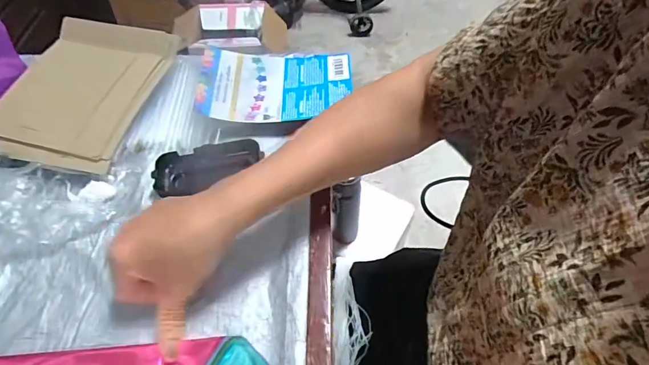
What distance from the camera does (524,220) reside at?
0.844ft

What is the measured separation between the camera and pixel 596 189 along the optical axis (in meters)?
0.22

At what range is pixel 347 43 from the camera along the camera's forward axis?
193.4 centimetres

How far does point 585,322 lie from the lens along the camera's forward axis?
201 mm

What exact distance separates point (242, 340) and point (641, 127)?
1.014ft

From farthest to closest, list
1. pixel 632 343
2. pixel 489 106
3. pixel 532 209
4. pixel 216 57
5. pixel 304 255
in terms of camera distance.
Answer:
pixel 216 57 → pixel 304 255 → pixel 489 106 → pixel 532 209 → pixel 632 343

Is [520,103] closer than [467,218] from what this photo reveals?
Yes

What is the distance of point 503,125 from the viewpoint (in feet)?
0.99

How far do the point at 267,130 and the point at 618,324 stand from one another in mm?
372

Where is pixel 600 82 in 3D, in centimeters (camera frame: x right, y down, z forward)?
(16.5, -6.0, 24.4)

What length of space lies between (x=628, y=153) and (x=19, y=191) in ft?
1.61

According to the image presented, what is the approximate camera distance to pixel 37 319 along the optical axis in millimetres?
354

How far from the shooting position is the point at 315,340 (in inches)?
12.93

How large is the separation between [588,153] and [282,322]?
0.845 ft

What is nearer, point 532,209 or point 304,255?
point 532,209

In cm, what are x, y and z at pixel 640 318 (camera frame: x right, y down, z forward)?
(13.9, 6.0, 18.0)

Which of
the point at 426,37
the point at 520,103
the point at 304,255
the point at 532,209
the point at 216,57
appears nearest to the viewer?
the point at 532,209

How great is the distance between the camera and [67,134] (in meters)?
0.48

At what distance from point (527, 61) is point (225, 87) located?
0.34 meters

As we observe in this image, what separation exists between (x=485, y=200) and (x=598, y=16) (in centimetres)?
16.2

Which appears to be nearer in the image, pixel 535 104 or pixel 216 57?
pixel 535 104

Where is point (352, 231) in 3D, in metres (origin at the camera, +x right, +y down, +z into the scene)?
(0.068, 0.119, 0.999)

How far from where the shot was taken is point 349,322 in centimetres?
51.3
